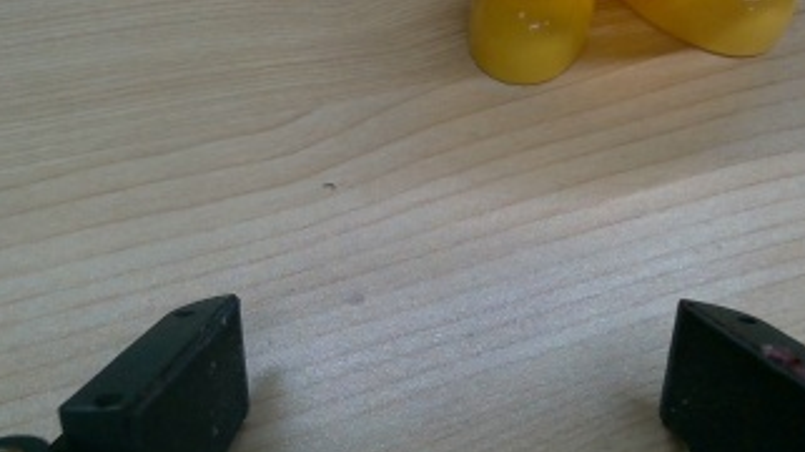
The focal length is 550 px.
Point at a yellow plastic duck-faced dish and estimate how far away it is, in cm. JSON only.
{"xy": [527, 31], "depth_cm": 13.3}
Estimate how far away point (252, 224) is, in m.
0.122
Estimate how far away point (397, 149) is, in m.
0.132
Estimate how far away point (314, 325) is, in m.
0.110
